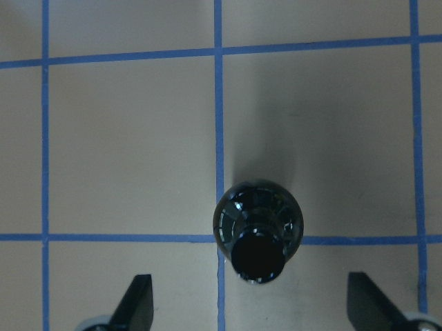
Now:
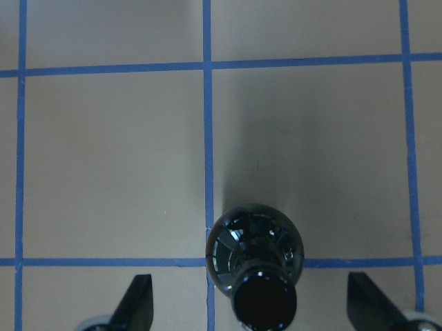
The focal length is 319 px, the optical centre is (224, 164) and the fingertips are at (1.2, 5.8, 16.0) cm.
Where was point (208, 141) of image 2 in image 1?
[219, 124]
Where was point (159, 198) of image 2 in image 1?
[173, 179]
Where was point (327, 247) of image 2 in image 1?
[332, 225]
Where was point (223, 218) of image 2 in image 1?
[229, 192]
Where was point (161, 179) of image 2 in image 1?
[175, 160]
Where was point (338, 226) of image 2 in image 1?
[344, 205]
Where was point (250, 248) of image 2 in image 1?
[251, 217]
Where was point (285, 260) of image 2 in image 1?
[284, 230]
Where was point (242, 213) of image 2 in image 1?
[247, 187]
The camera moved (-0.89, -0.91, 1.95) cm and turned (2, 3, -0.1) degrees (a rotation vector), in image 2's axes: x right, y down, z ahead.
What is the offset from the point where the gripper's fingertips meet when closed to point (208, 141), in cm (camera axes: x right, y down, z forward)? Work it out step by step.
Same point in image 1: (219, 124)
Lens distortion: small
With the camera's turn undone = (219, 124) rotated by (-2, -3, 0.1) degrees = (202, 135)
Disparity in x = 202 - 208 = -6 px, too small to triangulate
Estimated depth ≈ 38.9 cm
Right of the camera = (x - centre x) * depth / focal length = (208 - 224) * 38.9 / 319 = -2.0 cm
Down from the camera = (y - centre y) * depth / focal length = (141 - 164) * 38.9 / 319 = -2.8 cm
From the fingertips = (right, down, depth) - fingertips = (-2.0, -2.8, 38.9) - (1.2, 5.8, 16.0) = (-3.2, -8.6, 22.9) cm
Between the fingers? no
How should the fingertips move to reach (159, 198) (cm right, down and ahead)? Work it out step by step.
Same point in image 1: (173, 179)
Lens distortion: small
With the camera's turn undone = (173, 179) rotated by (-2, -3, 0.1) degrees = (156, 190)
Disparity in y = 190 - 198 = -8 px, too small to triangulate
Estimated depth ≈ 38.9 cm
Right of the camera = (x - centre x) * depth / focal length = (159 - 224) * 38.9 / 319 = -7.9 cm
Down from the camera = (y - centre y) * depth / focal length = (198 - 164) * 38.9 / 319 = 4.1 cm
From the fingertips = (right, down, depth) - fingertips = (-7.9, 4.1, 38.9) - (1.2, 5.8, 16.0) = (-9.1, -1.7, 22.9) cm
Between the fingers? no
